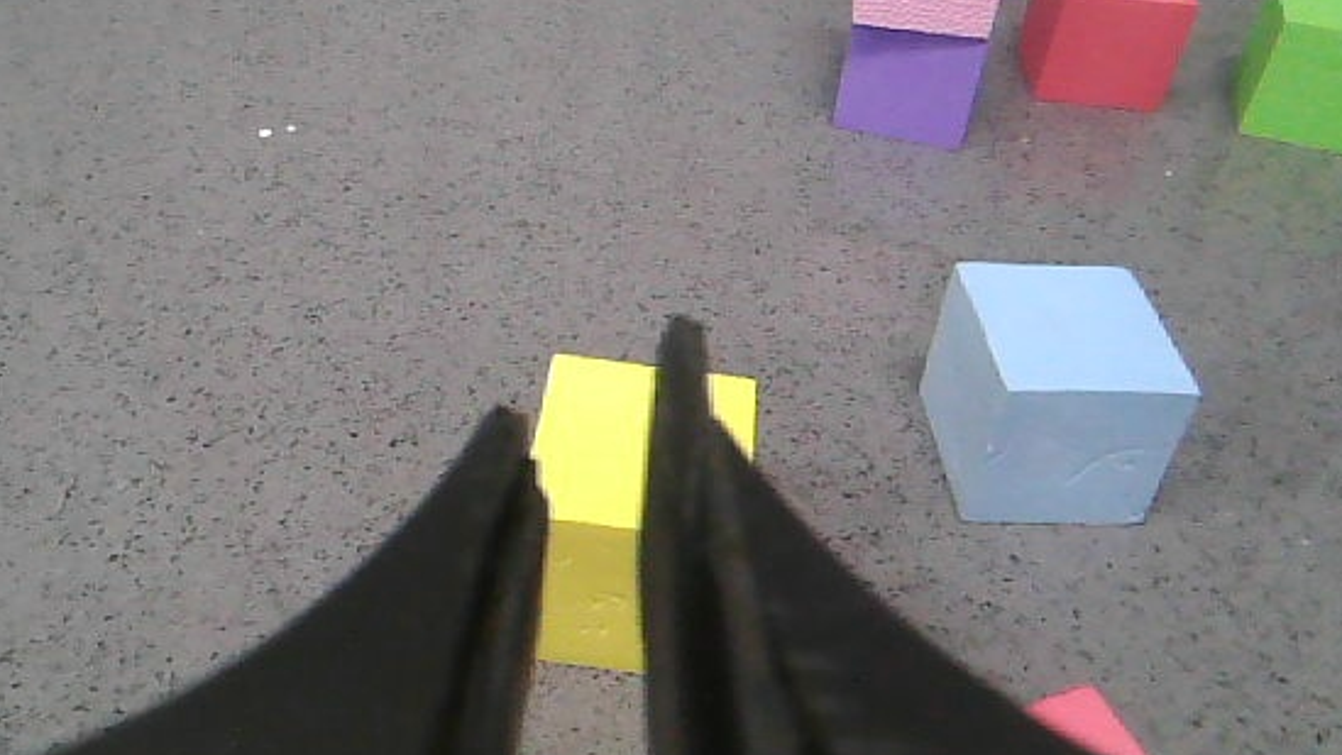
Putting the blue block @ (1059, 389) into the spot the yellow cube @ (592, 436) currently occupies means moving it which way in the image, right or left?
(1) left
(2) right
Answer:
1
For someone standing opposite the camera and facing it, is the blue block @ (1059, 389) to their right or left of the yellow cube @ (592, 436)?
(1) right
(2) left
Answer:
2
